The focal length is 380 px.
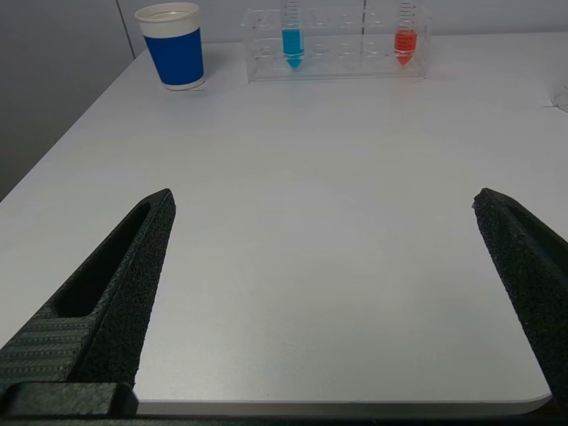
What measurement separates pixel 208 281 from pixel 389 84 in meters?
0.367

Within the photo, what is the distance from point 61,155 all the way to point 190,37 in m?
0.210

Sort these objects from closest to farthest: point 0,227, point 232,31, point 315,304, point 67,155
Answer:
point 315,304 < point 0,227 < point 67,155 < point 232,31

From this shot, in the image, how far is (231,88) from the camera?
0.513m

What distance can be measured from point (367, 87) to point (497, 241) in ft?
1.385

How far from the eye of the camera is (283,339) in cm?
22.9

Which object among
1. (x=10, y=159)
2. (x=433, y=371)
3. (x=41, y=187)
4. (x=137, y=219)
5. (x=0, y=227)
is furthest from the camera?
(x=10, y=159)

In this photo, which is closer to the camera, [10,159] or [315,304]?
[315,304]

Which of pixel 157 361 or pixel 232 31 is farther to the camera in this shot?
pixel 232 31

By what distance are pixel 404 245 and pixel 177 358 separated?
0.565 feet

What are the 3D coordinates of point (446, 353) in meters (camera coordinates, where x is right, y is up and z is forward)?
(0.093, -0.080, 0.215)

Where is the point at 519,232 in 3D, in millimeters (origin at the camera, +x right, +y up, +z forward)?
(60, -5, 96)

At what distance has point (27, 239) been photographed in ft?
1.026

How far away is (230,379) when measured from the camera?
0.702ft

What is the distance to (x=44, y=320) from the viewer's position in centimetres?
7.4

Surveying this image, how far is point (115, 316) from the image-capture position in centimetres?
8.0

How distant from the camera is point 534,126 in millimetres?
394

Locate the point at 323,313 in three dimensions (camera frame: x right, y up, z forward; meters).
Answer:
(0.025, -0.063, 0.242)

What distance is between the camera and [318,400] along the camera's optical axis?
20.2 centimetres

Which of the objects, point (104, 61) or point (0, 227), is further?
point (104, 61)

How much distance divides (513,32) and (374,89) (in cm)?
34.7

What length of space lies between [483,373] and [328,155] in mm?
232

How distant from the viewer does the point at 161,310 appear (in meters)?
0.252
